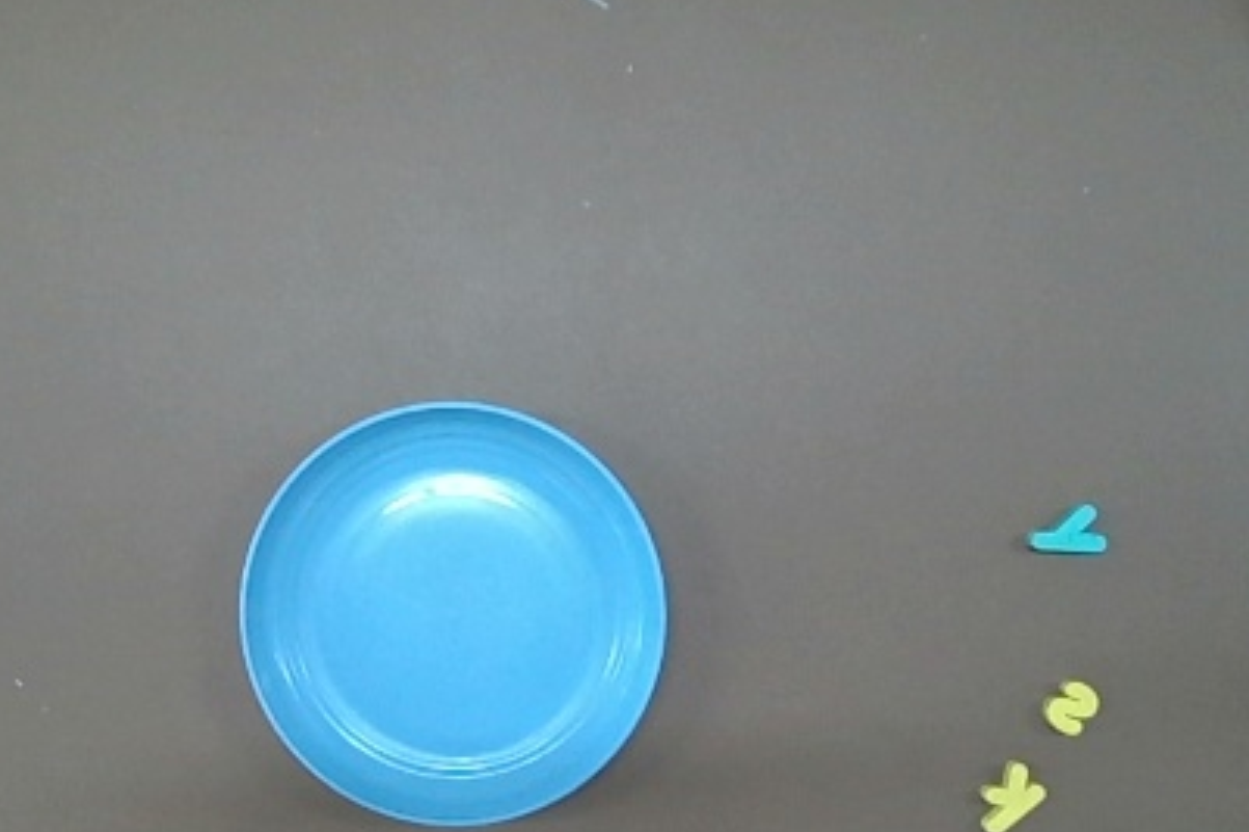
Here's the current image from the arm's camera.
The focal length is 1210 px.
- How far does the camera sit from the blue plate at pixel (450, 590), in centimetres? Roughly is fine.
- The depth is 57 cm.
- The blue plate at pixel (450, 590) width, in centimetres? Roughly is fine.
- Looks like 20 cm.
